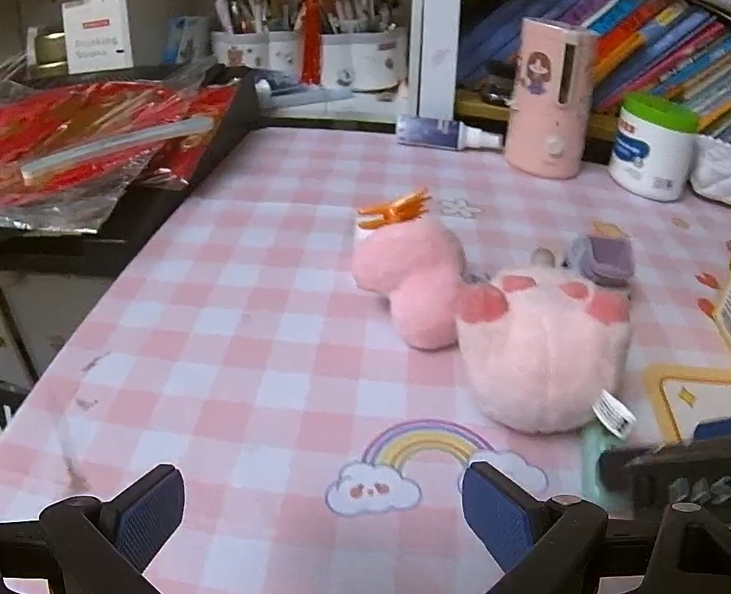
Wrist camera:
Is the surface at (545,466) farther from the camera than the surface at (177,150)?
no

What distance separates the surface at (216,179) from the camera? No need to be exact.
around 20 in

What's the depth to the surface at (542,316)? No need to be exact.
around 9 in

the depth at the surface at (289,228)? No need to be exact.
around 17 in

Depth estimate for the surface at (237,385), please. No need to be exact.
around 12 in

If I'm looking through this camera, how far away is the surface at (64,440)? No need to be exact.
around 10 in

